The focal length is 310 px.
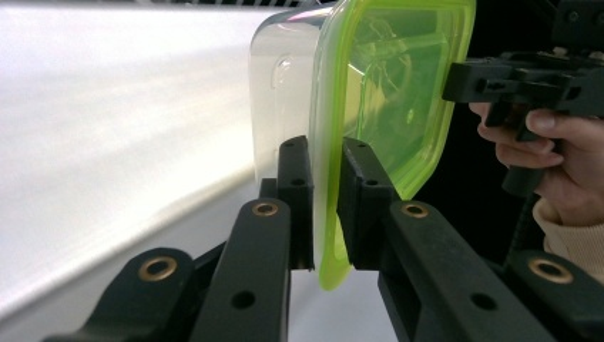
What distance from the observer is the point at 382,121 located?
0.613 ft

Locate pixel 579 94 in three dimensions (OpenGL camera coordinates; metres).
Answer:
(0.165, 0.046, -0.183)

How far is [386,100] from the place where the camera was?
0.18 m

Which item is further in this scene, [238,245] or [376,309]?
[376,309]

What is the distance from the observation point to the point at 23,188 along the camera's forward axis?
0.932 ft

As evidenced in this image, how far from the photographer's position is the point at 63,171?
308mm

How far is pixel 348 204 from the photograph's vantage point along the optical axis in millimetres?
92

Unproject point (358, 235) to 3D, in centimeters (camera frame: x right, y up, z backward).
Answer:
(1.5, -1.8, -8.5)

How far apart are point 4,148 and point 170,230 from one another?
0.553 feet

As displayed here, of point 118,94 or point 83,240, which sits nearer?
point 83,240

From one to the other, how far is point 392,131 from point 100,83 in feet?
1.16

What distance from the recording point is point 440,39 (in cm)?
19.0

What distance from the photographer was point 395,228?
2.74 inches

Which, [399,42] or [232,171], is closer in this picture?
[399,42]

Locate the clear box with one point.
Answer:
(281, 91)

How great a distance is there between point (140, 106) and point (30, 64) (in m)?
0.11

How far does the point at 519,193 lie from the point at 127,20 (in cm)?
51.2

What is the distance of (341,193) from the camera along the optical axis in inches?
4.09
